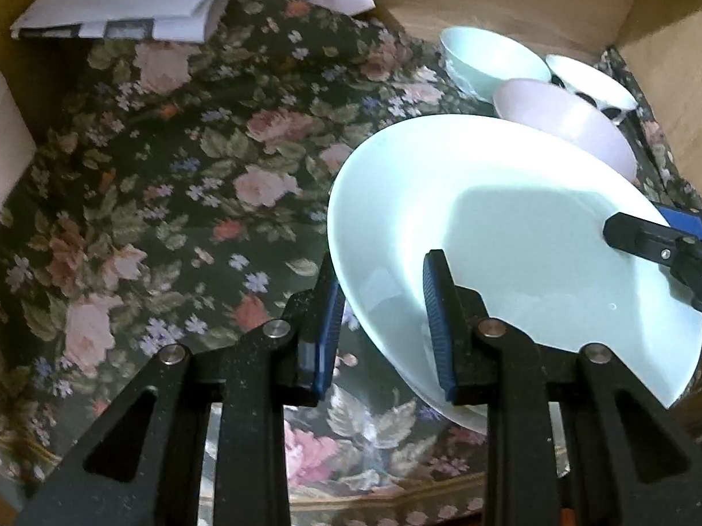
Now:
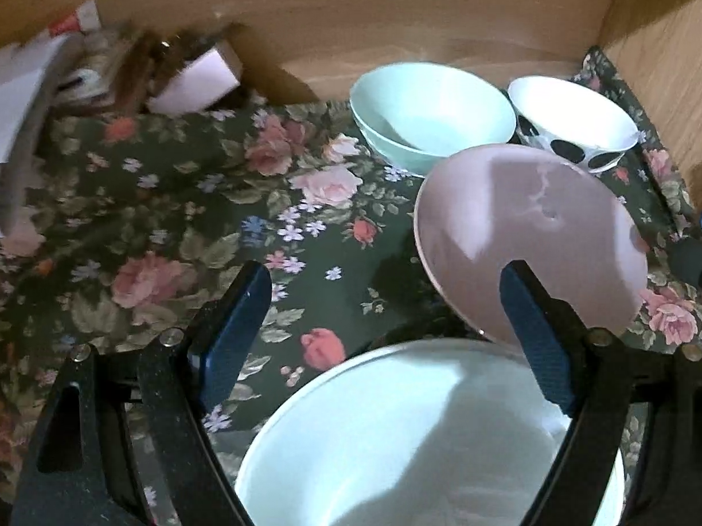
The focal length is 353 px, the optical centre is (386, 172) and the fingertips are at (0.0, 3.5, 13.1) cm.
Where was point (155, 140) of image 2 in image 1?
[317, 24]
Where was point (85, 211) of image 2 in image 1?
[240, 63]
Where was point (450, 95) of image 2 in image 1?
[504, 56]
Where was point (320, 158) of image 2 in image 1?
[410, 78]
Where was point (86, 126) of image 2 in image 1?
out of view
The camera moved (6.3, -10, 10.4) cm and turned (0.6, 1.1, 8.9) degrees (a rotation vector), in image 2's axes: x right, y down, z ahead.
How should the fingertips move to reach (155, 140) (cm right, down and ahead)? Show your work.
Match in image 1: (317, 24)
Lens distortion: too large to triangulate
Depth by eye ~ 19.5 cm
Right of the camera ~ -15.1 cm
Down from the camera ~ -2.1 cm
Offset = (right, down, depth) - fingertips = (-15.1, -2.1, 19.5) - (0.0, 3.5, 13.1) = (-15.1, -5.6, 6.4) cm
Between the fingers? no
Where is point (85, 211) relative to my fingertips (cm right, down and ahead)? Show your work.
Match in image 1: (240, 63)
Lens distortion: too large to triangulate
Depth by eye ~ 17.8 cm
Right of the camera ~ -21.1 cm
Down from the camera ~ 2.7 cm
Offset = (right, down, depth) - fingertips = (-21.1, 2.7, 17.8) - (0.0, 3.5, 13.1) = (-21.1, -0.8, 4.7) cm
Between the fingers? no
